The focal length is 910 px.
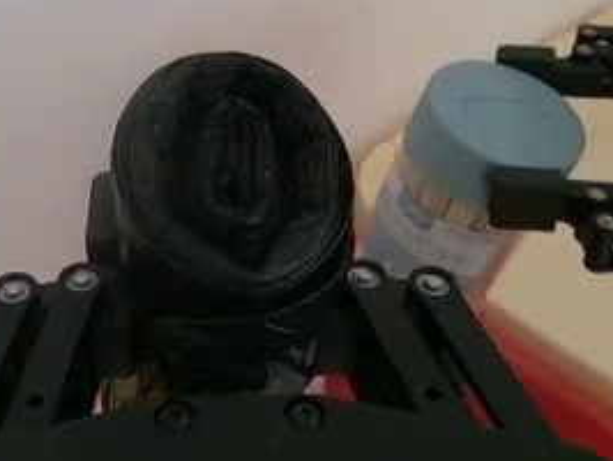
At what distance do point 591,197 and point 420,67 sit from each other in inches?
11.91

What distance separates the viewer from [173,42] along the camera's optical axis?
372 millimetres

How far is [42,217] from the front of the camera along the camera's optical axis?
0.360 meters

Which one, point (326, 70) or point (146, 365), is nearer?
point (146, 365)

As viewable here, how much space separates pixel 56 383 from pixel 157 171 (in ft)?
0.126

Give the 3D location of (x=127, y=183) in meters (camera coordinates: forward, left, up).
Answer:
(0.148, 0.030, 0.008)

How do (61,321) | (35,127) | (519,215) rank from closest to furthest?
(61,321), (519,215), (35,127)

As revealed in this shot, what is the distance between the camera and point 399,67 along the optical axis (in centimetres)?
51.6

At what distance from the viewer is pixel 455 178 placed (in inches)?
10.27

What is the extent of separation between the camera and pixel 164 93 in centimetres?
15.5

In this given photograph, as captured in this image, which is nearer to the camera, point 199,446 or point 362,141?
point 199,446

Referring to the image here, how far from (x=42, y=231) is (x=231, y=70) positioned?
0.227m

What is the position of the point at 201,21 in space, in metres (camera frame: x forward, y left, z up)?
(0.378, 0.044, 0.089)

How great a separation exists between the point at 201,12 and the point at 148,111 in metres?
0.234

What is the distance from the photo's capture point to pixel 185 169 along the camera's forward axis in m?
0.151

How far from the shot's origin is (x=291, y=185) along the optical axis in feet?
0.503

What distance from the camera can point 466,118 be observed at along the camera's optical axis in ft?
0.857

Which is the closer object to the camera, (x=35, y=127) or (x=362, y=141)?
(x=35, y=127)

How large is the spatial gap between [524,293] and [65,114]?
241mm

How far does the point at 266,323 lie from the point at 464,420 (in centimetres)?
3.6

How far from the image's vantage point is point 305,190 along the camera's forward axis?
0.504 feet

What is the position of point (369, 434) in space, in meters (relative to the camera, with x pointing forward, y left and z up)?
(0.111, -0.007, -0.023)

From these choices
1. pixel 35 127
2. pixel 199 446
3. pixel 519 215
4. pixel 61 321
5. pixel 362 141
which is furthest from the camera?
pixel 362 141
